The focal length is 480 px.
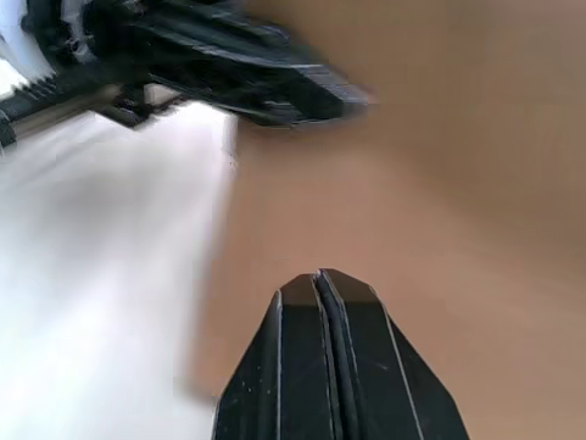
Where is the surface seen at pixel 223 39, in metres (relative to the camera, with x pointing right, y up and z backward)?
(-0.019, 0.049, -0.133)

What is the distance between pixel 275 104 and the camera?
0.416ft

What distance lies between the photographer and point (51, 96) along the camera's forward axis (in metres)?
0.145

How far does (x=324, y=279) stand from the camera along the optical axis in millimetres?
82

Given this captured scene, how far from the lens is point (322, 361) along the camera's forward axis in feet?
0.211

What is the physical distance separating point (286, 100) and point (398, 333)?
7.4 centimetres

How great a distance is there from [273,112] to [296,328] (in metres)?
0.072

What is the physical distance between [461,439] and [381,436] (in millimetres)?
10

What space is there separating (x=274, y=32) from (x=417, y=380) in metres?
0.099

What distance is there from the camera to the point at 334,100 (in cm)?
12.0

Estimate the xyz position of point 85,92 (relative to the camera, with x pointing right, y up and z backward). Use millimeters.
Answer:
(-65, 40, -150)

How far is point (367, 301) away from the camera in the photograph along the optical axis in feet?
0.246

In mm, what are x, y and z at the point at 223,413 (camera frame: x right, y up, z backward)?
(-9, -25, -61)

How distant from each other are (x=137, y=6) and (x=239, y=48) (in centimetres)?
4.0

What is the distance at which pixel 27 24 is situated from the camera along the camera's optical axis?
0.513ft

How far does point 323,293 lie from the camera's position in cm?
7.8

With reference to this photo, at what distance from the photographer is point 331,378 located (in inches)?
2.45
